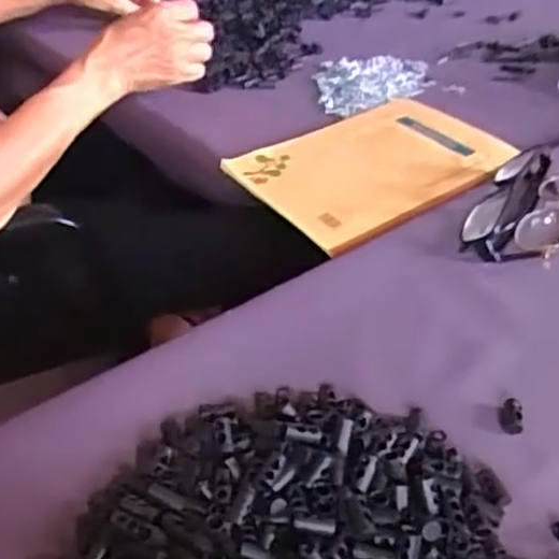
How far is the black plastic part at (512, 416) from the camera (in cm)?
37.8
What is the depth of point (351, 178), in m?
0.587
